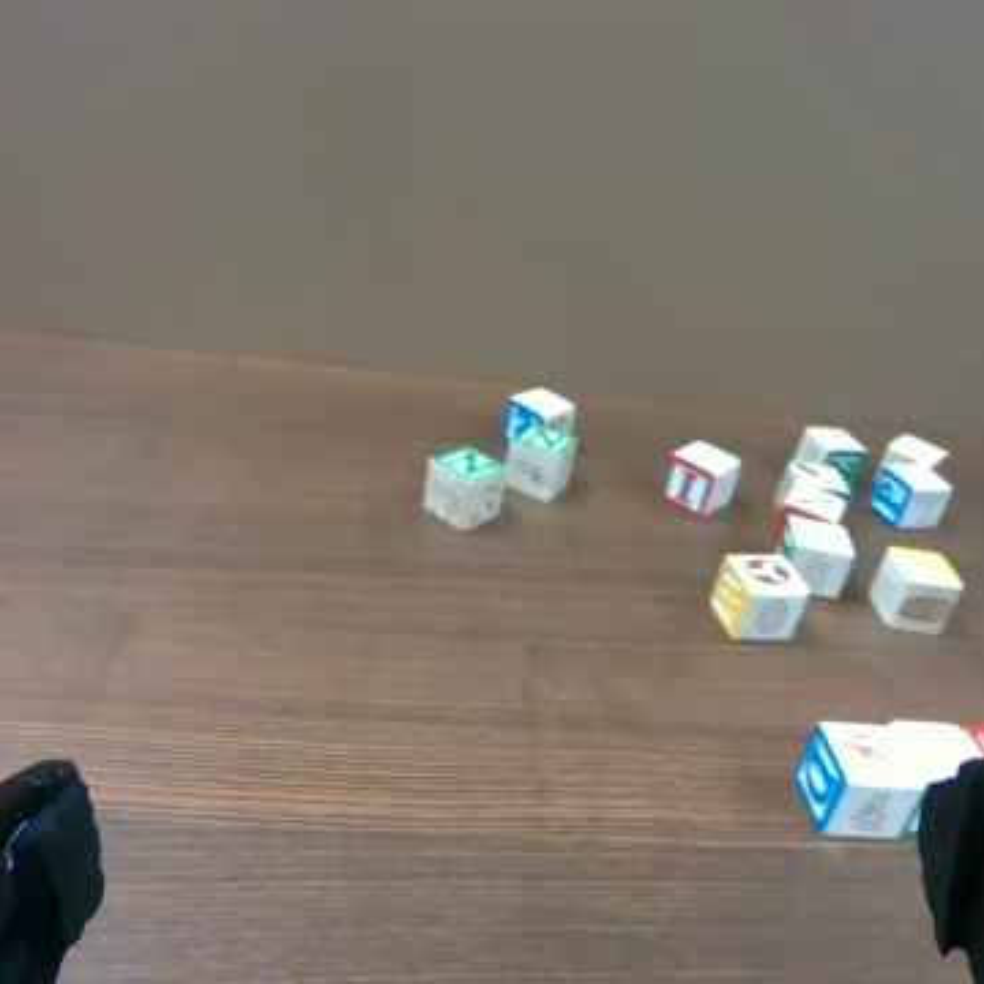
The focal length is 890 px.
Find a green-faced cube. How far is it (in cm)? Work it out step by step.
Location: (463, 476)
Opposite edges: (459, 528), (469, 447)
Apparent size = √((469 - 459)² + (528 - 447)²) = 82 px
True size ≈ 4.3 cm
Depth = focal length · true size / apparent size = 890 · 4.3 / 82 = 46.7 cm
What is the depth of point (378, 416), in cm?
55.3
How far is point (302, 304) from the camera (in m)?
0.595
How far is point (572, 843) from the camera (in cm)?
30.0
